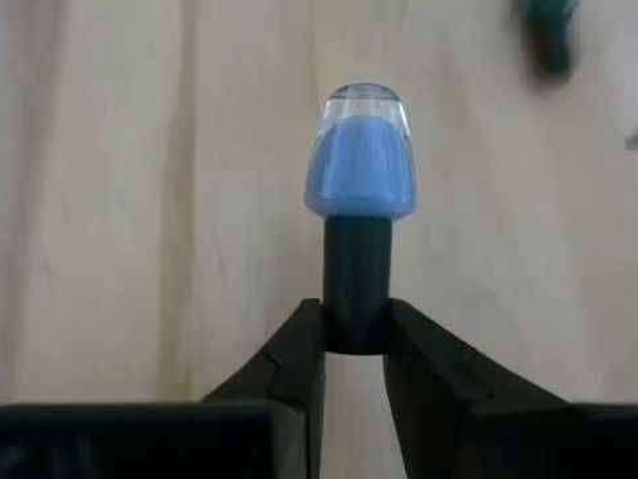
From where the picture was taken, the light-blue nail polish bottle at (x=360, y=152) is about 3.9 inches away.
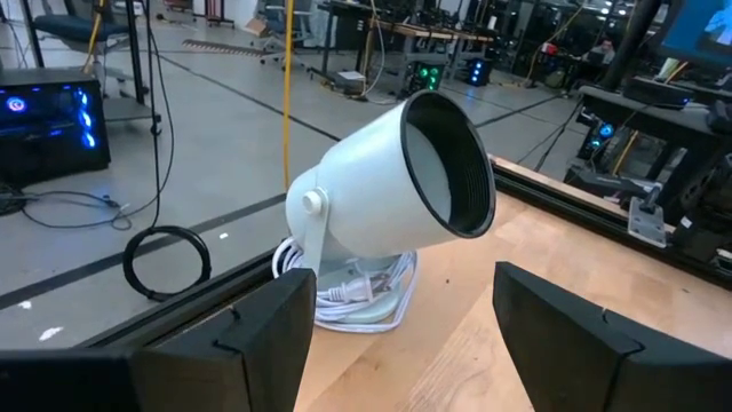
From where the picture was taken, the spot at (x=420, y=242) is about 10.2 inches away.
